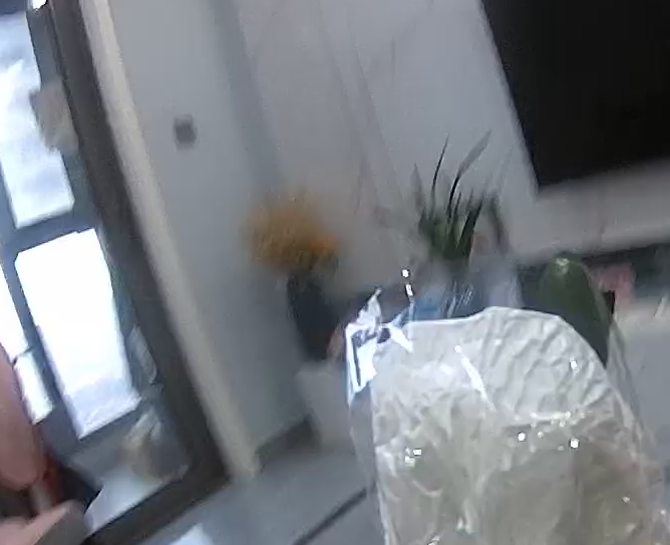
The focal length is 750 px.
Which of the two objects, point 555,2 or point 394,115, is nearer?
point 555,2

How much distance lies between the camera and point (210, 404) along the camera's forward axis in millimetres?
2761

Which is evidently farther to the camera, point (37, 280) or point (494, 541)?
point (37, 280)

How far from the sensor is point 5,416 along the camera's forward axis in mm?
1733

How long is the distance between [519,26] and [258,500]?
175.1 centimetres

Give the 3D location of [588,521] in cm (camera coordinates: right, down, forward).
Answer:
(3.7, 3.7, 10.2)

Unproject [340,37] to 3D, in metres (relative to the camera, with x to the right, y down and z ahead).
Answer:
(-0.008, -0.818, 2.547)

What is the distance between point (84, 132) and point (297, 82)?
2.644ft

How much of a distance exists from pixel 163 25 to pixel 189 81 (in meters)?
0.250

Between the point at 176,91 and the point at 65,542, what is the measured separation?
67.32 inches

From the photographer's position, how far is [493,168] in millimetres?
2292

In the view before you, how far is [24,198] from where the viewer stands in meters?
2.630

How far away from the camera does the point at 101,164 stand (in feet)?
8.858

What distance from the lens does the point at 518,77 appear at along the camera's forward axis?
80.68 inches

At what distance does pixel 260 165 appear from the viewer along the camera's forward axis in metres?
2.924

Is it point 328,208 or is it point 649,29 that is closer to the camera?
point 649,29

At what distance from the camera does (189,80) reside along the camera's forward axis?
2794mm

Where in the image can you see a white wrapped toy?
(514, 444)
